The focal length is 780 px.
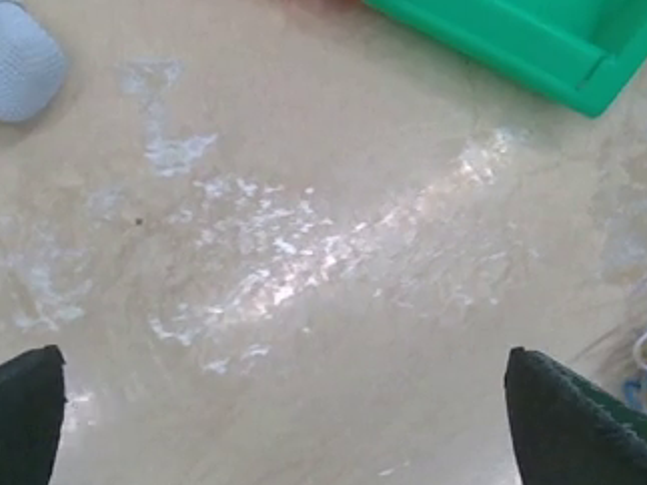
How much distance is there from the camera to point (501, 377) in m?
0.35

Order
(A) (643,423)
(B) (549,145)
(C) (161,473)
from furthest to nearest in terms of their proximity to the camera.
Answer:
(B) (549,145) → (C) (161,473) → (A) (643,423)

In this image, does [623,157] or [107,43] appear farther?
[623,157]

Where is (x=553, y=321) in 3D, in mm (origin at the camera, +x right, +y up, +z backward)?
(105, -36, -355)

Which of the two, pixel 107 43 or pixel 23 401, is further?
pixel 107 43

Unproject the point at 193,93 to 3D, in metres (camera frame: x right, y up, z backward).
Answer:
(-0.059, 0.068, -0.354)

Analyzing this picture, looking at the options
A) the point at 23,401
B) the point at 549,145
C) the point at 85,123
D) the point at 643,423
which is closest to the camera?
the point at 643,423

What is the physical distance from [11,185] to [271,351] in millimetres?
133

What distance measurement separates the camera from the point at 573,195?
0.37 metres

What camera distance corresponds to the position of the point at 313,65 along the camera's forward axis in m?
0.36

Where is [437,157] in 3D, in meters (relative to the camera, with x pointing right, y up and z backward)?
(0.053, 0.040, -0.364)

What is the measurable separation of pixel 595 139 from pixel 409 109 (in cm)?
9.3

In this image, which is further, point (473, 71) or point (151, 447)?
point (473, 71)

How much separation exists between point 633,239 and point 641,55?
0.09m

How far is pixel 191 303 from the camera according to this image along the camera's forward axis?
33.5cm

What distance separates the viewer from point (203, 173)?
34.7 cm

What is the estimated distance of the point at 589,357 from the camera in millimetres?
354

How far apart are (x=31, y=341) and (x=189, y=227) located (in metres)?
0.08

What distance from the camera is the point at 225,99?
356mm

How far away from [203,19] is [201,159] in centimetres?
6.8

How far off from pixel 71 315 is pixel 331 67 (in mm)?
162

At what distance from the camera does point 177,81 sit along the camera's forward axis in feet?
1.16

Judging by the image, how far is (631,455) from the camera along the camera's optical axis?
92 millimetres
